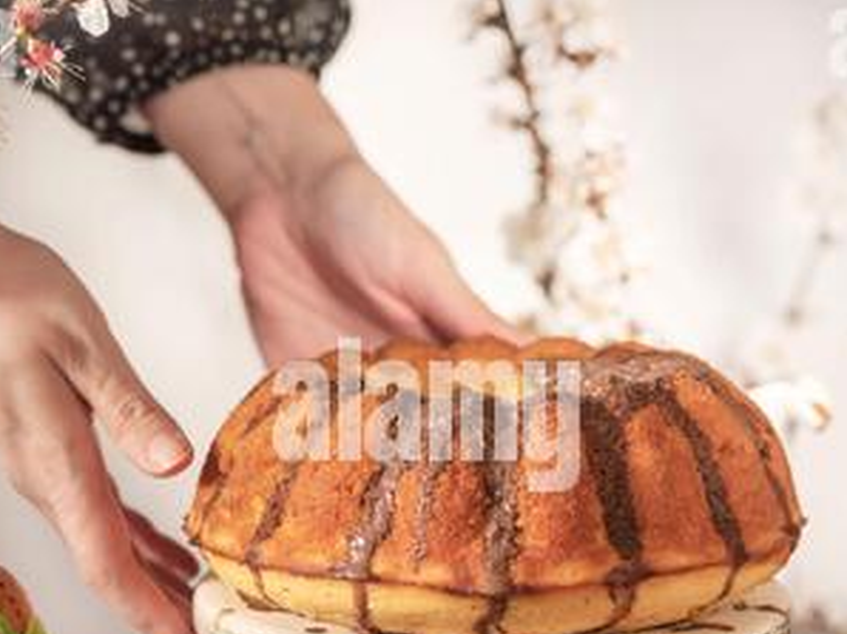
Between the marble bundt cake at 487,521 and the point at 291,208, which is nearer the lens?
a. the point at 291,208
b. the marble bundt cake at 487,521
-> b
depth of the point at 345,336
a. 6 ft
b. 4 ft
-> b
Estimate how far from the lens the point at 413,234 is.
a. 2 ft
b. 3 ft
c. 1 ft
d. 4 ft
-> d
